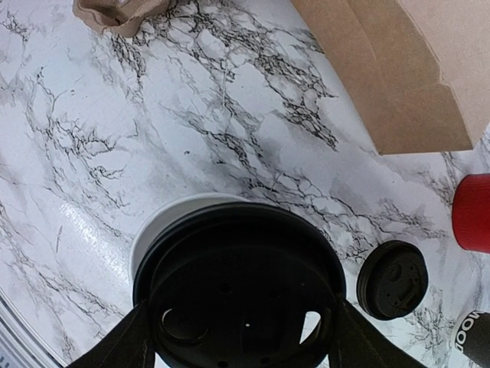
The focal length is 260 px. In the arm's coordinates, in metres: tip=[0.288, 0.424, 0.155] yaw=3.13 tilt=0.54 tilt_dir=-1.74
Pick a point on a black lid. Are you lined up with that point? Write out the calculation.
Black lid: at (393, 276)
Spot straight below the gripper: (241, 315)
Gap right in the picture ≈ 0.168 m
Gap up in the picture ≈ -0.036 m, after correcting for the viewing angle (in raw pixels, the point is above the landing spot)
Picture right, in the arm's axes = (cos(yaw), sin(yaw)) = (cos(3.13), sin(3.13)) = (-1.000, 0.012)
Picture up, in the arm's axes = (-sin(yaw), cos(yaw)) = (-0.012, -1.000)
Move = gap right × picture right + gap up × picture up = 0.168 × (-1.000, 0.012) + (-0.036) × (-0.012, -1.000) = (-0.168, 0.038) m
Goal = tip + move = (0.288, 0.424) + (-0.168, 0.038) = (0.120, 0.462) m
Length of the move = √((-0.168)² + 0.038²) = 0.172 m
Lined up (within 0.02 m)? 0.172 ≥ 0.02, so no
